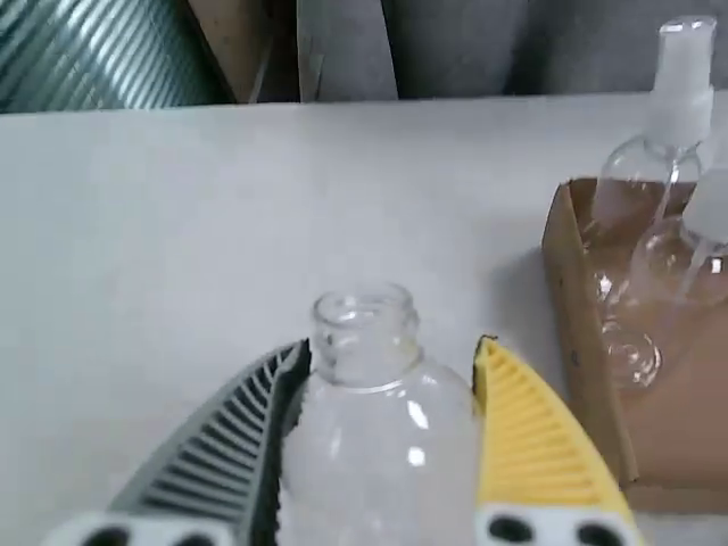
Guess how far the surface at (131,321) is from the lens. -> 14.2 inches
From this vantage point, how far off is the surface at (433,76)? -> 20.5 inches
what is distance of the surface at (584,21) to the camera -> 17.9 inches
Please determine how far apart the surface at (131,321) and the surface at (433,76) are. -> 14.4 inches
